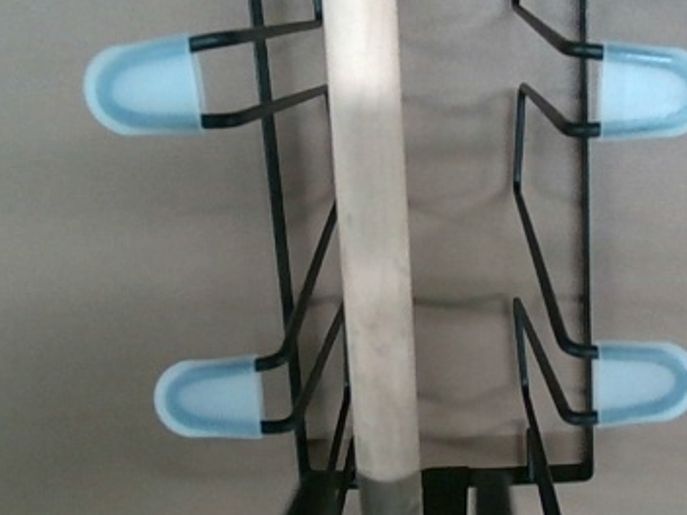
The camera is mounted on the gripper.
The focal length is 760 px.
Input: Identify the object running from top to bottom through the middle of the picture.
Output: It is a pale, straight bar that looks like a wooden stick.
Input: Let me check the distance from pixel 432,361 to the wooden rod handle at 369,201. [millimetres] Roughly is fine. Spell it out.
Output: Two hundred thirteen millimetres.
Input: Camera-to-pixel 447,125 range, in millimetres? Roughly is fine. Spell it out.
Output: Three hundred seven millimetres.
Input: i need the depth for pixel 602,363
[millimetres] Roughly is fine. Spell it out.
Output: One hundred sixty-four millimetres.
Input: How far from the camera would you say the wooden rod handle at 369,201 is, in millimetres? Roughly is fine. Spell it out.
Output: One hundred thirty-three millimetres.
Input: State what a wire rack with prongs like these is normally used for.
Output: A rack like this is normally used for holding or hanging items such as cups or glasses.
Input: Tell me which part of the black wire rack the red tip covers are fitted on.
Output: The tip covers are light blue rather than red, and they are fitted on the ends of the rack's bent wire prongs.
